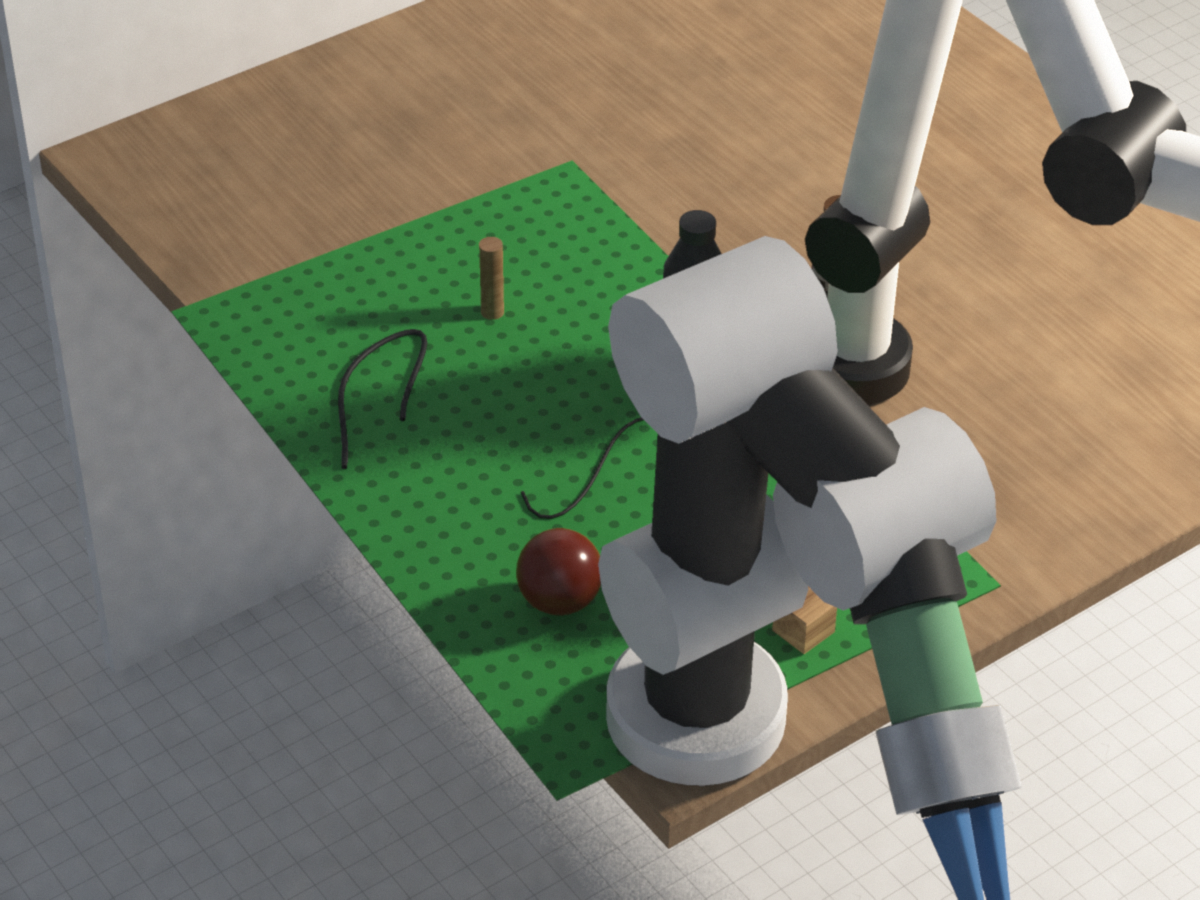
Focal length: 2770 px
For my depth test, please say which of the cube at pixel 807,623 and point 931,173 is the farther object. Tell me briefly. Point 931,173 is the more distant one.
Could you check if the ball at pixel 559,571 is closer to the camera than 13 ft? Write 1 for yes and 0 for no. 1
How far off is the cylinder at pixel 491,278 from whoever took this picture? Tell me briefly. It's about 7.7 ft away.
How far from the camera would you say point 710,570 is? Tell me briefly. Maybe 6.2 ft.
